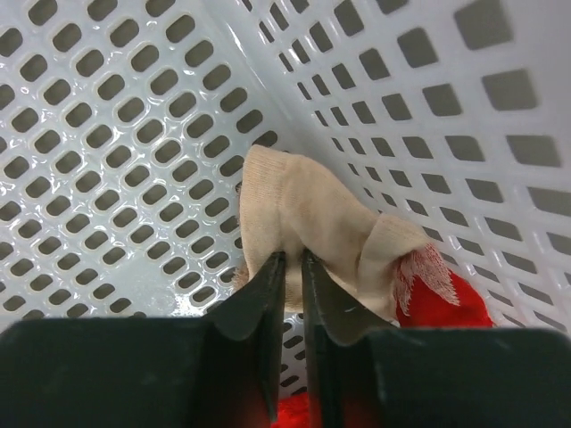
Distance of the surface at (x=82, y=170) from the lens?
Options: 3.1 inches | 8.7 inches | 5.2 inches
5.2 inches
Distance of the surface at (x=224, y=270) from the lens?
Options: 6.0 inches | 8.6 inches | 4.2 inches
6.0 inches
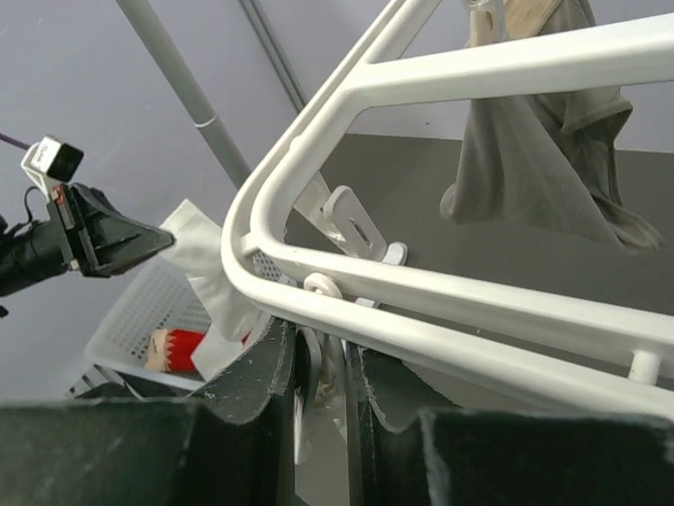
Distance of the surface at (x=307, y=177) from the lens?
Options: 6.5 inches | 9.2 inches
6.5 inches
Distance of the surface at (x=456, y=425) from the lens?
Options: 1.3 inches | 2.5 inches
1.3 inches
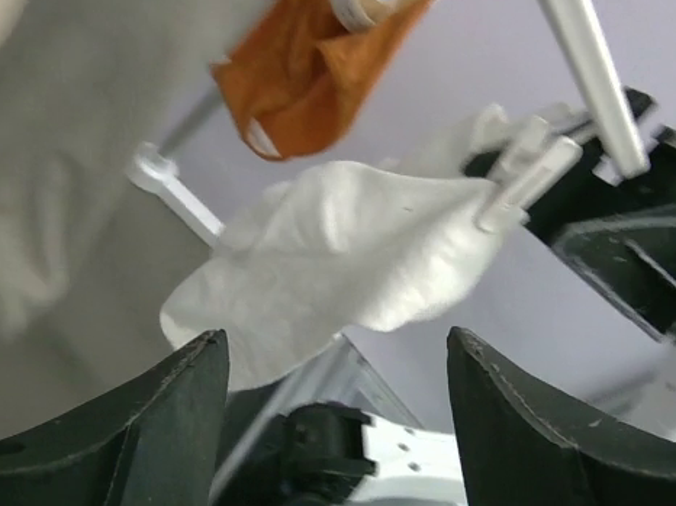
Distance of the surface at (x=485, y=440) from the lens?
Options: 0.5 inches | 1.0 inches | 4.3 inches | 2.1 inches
4.3 inches
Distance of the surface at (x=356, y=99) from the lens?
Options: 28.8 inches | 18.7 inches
18.7 inches
